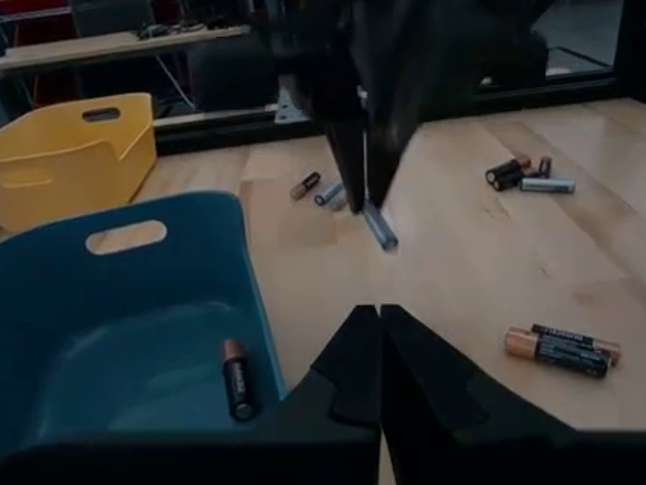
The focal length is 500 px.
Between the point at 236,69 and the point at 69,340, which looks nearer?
the point at 236,69

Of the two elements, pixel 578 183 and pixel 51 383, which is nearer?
pixel 51 383

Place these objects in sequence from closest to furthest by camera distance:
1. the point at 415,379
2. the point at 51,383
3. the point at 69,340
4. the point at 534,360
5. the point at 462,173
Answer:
the point at 415,379, the point at 534,360, the point at 51,383, the point at 69,340, the point at 462,173

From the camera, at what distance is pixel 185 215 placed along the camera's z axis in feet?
0.995

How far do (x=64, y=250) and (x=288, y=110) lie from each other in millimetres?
404

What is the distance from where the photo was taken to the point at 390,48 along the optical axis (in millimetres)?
205

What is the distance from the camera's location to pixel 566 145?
498mm

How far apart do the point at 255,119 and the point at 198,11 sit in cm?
276.9

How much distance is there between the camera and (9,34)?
10.659 ft

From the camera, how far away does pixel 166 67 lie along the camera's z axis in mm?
2879

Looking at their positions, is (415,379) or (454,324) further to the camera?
(454,324)

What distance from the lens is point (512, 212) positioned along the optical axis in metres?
0.391

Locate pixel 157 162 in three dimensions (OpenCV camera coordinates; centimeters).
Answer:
(-20.3, -9.8, 60.9)

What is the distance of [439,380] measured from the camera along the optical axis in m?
0.070

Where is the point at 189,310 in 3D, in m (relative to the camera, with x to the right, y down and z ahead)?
(-0.088, 0.045, 0.328)

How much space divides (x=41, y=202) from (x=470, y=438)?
471mm

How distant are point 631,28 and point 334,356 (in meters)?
0.662

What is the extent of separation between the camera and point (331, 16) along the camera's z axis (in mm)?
232

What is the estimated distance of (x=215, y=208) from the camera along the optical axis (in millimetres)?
300

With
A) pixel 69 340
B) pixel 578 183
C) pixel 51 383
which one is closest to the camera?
pixel 51 383

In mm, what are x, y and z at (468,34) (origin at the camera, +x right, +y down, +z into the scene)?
(58, -83, 195)

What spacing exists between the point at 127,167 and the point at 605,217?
427 millimetres

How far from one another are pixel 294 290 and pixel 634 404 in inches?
8.06
